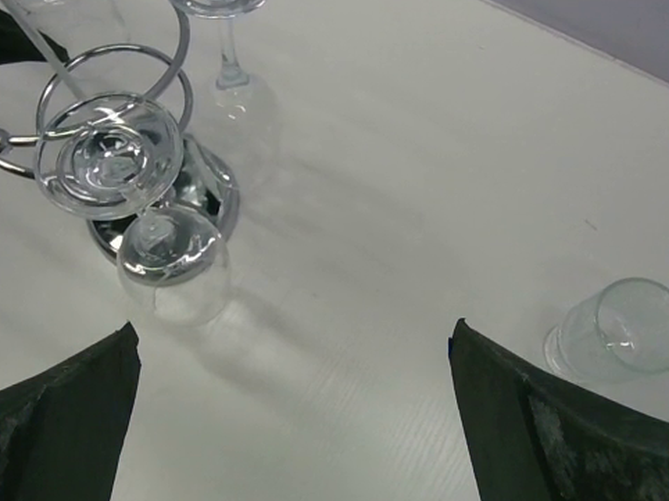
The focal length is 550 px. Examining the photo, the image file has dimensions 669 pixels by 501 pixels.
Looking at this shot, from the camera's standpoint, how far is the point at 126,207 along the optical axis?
25.4 cm

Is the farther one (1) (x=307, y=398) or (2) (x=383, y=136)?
(2) (x=383, y=136)

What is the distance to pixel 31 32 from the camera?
13.81 inches

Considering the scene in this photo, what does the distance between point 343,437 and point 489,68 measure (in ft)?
1.32

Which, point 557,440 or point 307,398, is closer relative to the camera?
point 557,440

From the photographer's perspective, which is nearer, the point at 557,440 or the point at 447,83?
the point at 557,440

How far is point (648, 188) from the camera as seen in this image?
0.54 meters

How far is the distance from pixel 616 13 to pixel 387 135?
0.838 feet

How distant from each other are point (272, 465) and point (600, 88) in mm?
493

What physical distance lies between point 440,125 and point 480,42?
11.5 cm

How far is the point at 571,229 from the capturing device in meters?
0.52

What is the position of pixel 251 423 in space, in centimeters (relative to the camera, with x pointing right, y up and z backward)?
(-7.1, -14.9, -46.0)

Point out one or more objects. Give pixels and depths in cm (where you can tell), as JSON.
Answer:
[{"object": "small clear tumbler", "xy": [625, 330]}, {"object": "rack", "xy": [50, 61], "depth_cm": 36.7}]

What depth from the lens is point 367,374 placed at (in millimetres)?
475

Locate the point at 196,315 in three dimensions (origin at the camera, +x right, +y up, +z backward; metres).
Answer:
(-0.127, -0.060, -0.493)

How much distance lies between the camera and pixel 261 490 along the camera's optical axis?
44.1 centimetres

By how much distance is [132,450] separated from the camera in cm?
45.2

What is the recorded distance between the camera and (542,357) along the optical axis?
1.573 feet
